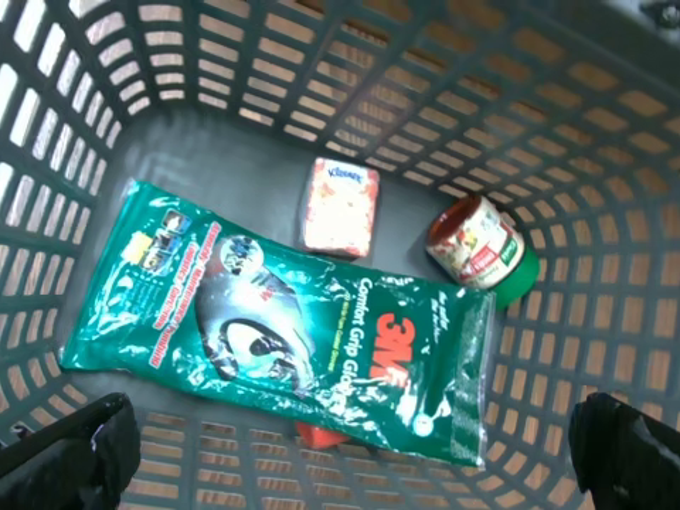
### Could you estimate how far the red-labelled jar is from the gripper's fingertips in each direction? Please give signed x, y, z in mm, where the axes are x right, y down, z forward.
(94, -39, 273)

